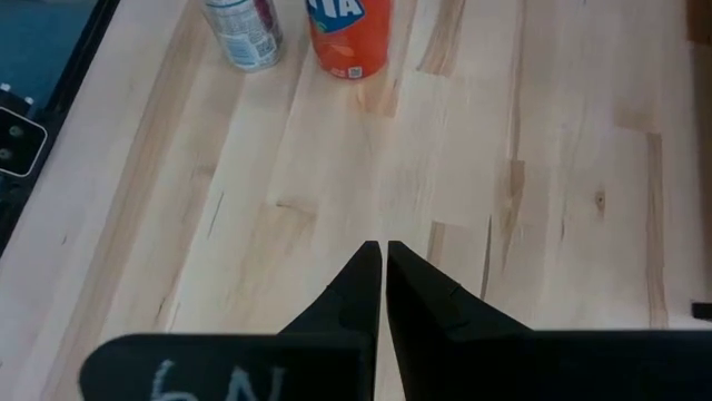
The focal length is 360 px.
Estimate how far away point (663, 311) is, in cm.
25.9
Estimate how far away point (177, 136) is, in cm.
30.0
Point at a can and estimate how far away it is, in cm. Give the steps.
Location: (243, 21)
Opposite edges: (216, 36), (282, 36)
Size in pixels = 282 - 216 = 66 px
Actual size ≈ 5.2 cm
Distance from the camera = focal length * actual size / size in pixels = 360 * 5.2 / 66 = 28.4 cm
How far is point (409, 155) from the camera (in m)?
0.29
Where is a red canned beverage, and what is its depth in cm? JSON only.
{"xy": [349, 22], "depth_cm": 23.9}
